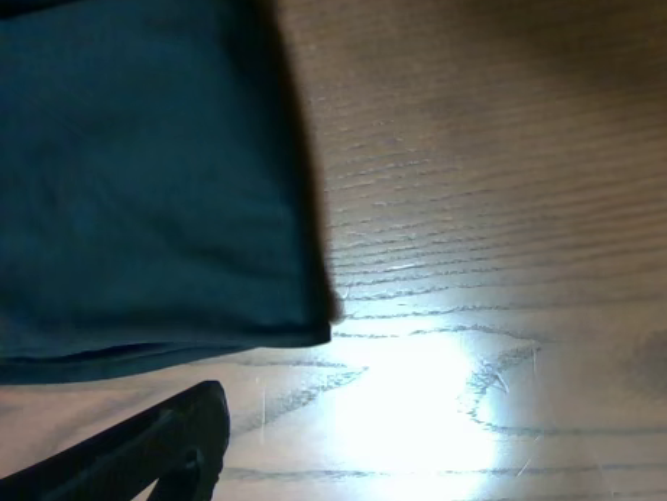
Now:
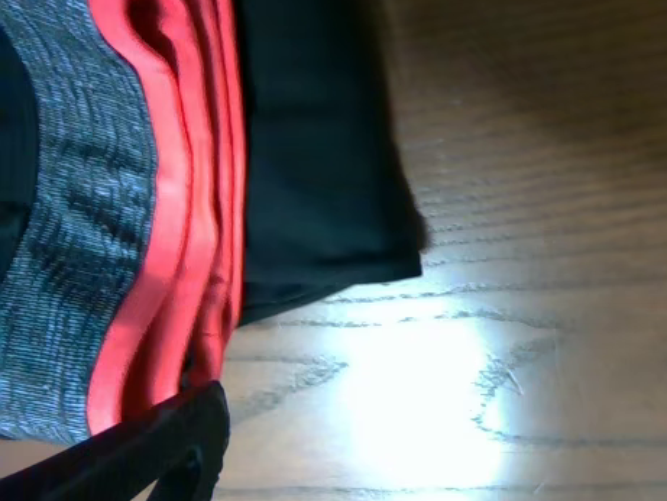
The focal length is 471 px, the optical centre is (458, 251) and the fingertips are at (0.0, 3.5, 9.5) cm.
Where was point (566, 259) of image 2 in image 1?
[541, 286]
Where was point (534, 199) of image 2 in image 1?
[517, 239]
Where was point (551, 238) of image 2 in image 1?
[530, 269]
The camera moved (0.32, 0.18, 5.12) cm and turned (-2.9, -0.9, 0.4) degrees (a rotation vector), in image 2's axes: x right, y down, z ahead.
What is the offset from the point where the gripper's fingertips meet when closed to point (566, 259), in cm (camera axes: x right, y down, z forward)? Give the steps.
Match in image 1: (541, 286)
Lens distortion: small, but the point shifts too little to triangulate reliably
Estimated depth ≈ 16.9 cm
Right of the camera = (x - centre x) · depth / focal length = (566 - 458) · 16.9 / 471 = 3.9 cm
Down from the camera = (y - centre y) · depth / focal length = (259 - 251) · 16.9 / 471 = 0.3 cm
Offset = (right, down, depth) - fingertips = (3.9, 0.3, 16.9) - (0.0, 3.5, 9.5) = (3.9, -3.2, 7.4) cm
Between the fingers? no
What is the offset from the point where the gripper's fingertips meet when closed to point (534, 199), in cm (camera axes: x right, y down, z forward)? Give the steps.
Match in image 1: (517, 239)
Lens distortion: small
With the camera's turn undone = (517, 239) rotated by (2.9, 0.9, -0.4) degrees = (525, 215)
Parallax in y = 215 - 199 = 16 px
Pixels from centre = 215 - 251 = -36 px
Depth = (focal length · move down - pixels from centre · move ahead) / parallax = (471 · 0.18 - (-36) · 5.12) / 16 = (84.78 - (-184.32)) / 16 = 269.1 / 16 = 16.8 cm
Right of the camera = (x - centre x) · depth / focal length = (534 - 458) · 16.8 / 471 = 2.7 cm
Down from the camera = (y - centre y) · depth / focal length = (199 - 251) · 16.8 / 471 = -1.9 cm
Offset = (right, down, depth) - fingertips = (2.7, -1.9, 16.8) - (0.0, 3.5, 9.5) = (2.7, -5.4, 7.3) cm
Between the fingers? no
